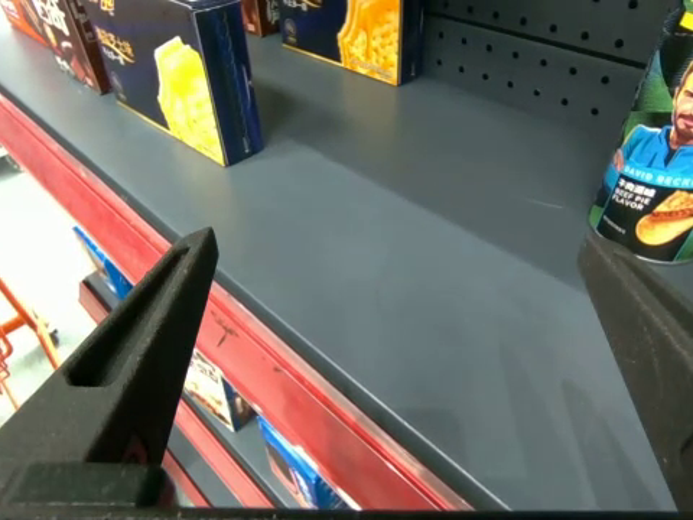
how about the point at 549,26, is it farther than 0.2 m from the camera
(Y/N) Y
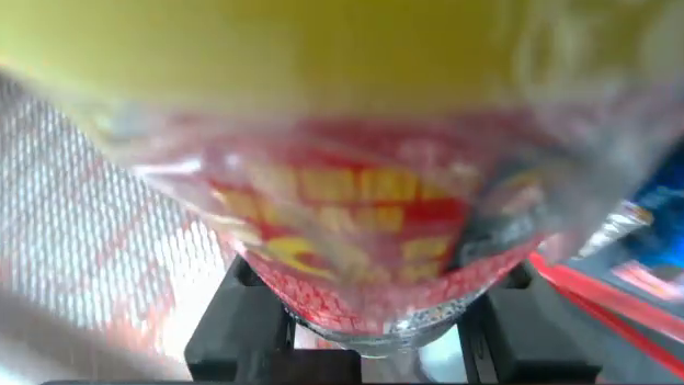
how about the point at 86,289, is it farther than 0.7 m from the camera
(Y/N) N
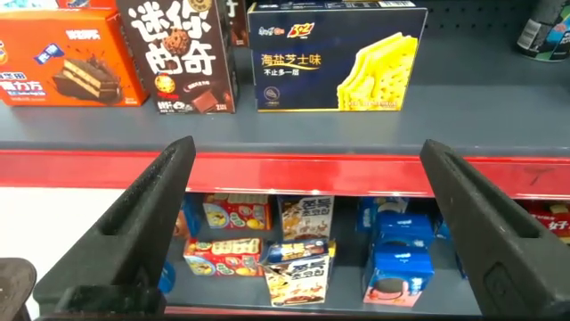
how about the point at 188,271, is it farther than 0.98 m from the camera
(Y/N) N
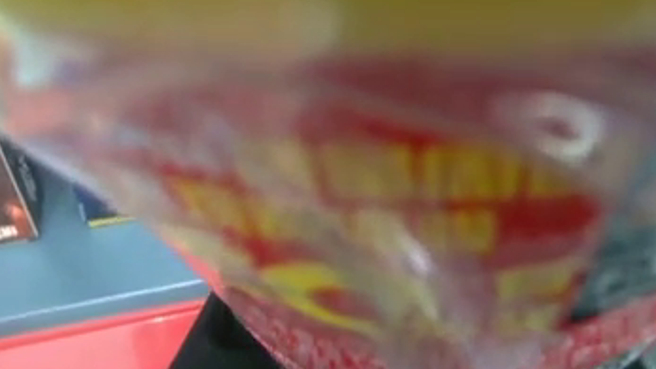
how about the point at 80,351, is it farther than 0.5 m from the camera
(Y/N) N
